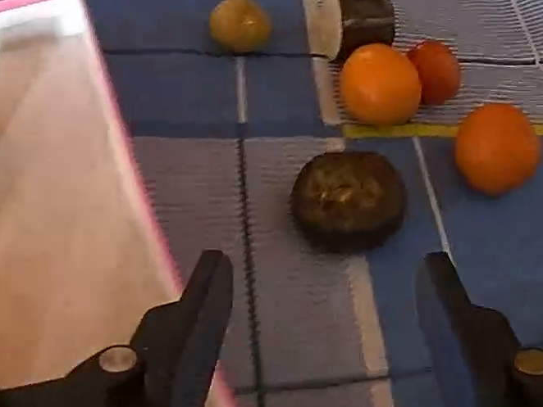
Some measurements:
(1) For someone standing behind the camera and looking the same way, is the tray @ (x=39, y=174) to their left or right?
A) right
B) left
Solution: B
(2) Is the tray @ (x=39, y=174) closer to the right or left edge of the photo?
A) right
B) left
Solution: B
